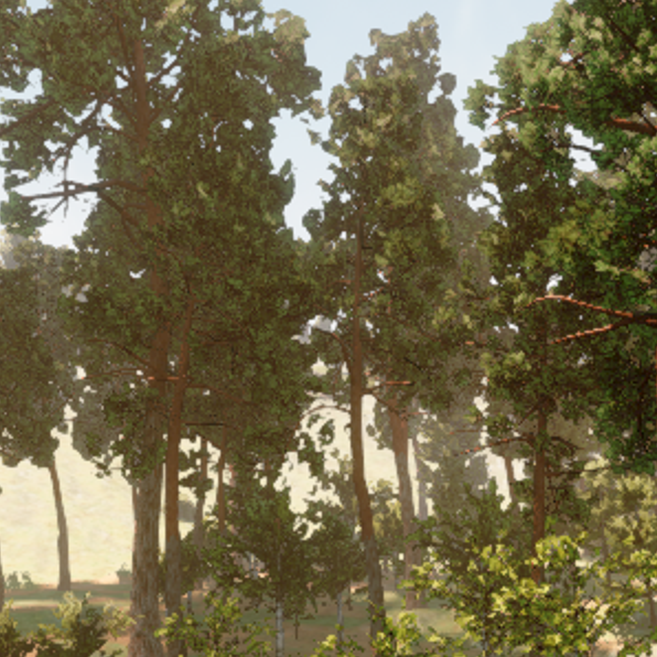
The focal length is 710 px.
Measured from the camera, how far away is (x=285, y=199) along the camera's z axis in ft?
113

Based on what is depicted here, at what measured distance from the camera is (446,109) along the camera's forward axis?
55286mm

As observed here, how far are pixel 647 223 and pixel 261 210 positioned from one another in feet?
62.1

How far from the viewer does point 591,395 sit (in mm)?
24992

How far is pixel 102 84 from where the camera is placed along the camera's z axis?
1568 inches

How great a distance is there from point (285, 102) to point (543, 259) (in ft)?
95.4

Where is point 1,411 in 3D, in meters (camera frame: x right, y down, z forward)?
(-23.09, 6.22, 50.51)

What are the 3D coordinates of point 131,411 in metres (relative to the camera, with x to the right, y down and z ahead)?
(-9.29, 4.14, 33.58)

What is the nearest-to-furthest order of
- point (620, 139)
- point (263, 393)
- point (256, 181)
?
point (620, 139)
point (263, 393)
point (256, 181)

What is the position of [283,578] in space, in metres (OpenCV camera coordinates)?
(-2.11, 12.06, 32.35)

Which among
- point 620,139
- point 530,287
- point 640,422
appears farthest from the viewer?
point 530,287

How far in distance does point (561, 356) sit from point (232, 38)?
2112 centimetres

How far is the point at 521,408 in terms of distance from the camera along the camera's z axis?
2652 cm

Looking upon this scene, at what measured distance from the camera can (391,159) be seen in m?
34.1

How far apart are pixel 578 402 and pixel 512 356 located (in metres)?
2.83

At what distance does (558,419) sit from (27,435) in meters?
39.4

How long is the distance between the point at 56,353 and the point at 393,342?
130ft

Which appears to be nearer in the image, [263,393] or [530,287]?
[530,287]

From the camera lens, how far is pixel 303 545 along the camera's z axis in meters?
30.7

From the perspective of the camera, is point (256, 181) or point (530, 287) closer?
point (530, 287)

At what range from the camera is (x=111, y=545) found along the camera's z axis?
7314 centimetres

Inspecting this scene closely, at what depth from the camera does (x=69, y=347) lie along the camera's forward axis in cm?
6287
